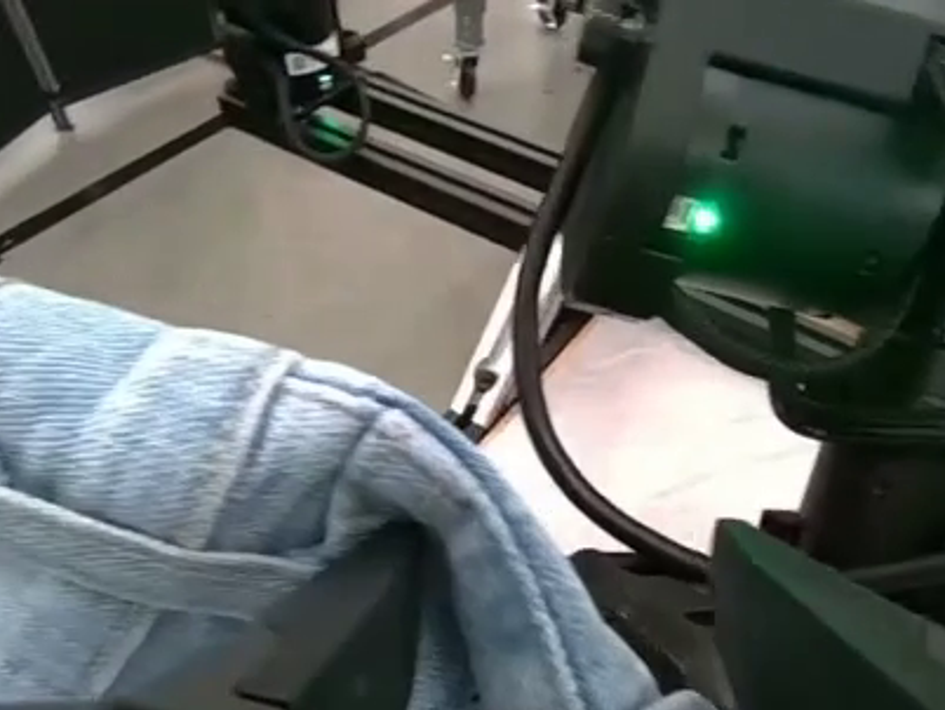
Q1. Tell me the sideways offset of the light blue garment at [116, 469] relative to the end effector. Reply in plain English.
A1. Best guess: 6.2 centimeters left.

